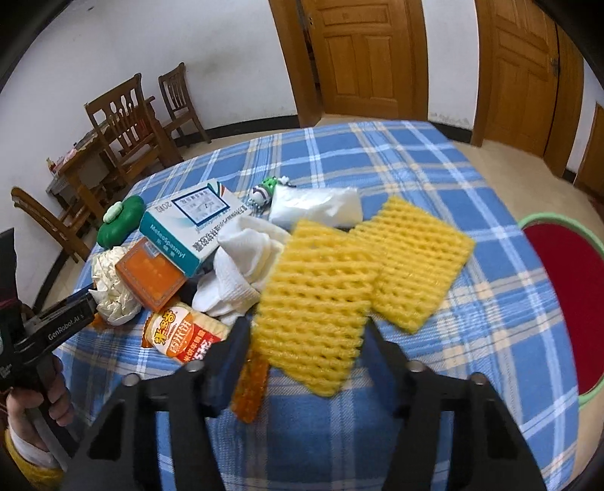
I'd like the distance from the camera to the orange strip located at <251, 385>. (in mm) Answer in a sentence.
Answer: The camera is separated from the orange strip located at <251, 385> by 113 mm.
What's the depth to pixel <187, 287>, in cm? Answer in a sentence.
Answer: The estimated depth of pixel <187, 287> from the camera is 16.3 cm.
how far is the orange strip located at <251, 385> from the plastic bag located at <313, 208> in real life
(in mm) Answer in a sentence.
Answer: Measured point to point, the plastic bag located at <313, 208> and the orange strip located at <251, 385> are 124 mm apart.
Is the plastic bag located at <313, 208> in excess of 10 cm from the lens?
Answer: yes
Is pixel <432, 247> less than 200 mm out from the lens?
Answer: yes
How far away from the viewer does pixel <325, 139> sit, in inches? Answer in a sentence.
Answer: In this image, the depth of pixel <325, 139> is roughly 11.2 in.
